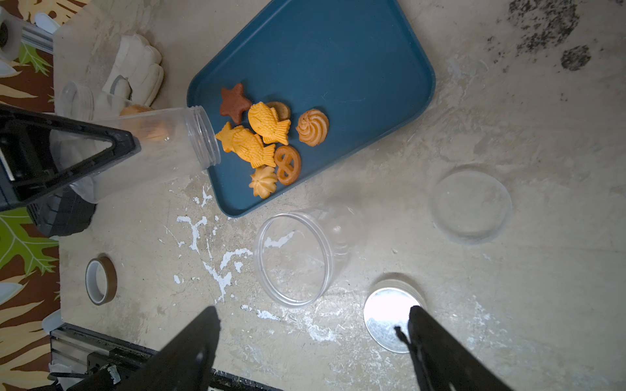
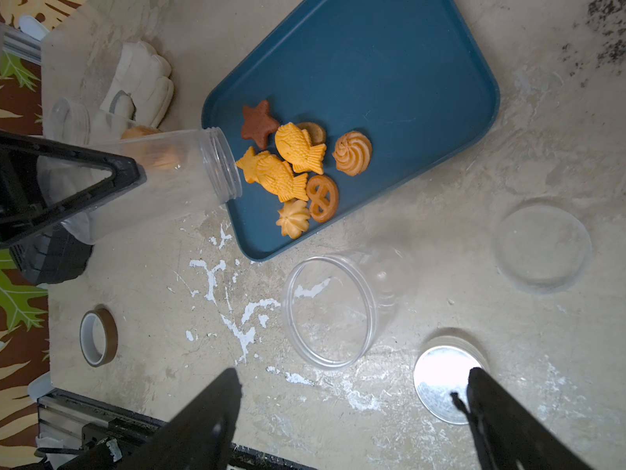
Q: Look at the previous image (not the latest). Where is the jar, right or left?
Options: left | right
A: left
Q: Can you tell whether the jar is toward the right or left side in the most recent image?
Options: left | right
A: left
